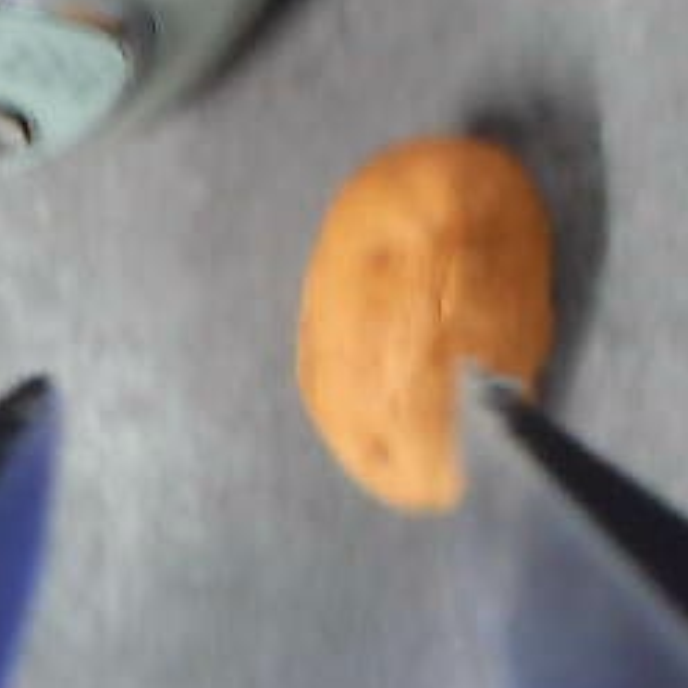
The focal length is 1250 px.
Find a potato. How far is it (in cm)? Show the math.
Location: (423, 312)
Edge pixels: (425, 137), (425, 511)
Size in the image = 511 - 137 = 374 px
Actual size ≈ 9.3 cm
Distance = focal length · actual size / size in the image = 1250 · 9.3 / 374 = 31.1 cm
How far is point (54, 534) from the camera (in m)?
0.452
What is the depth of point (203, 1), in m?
0.369
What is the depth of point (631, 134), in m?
0.320
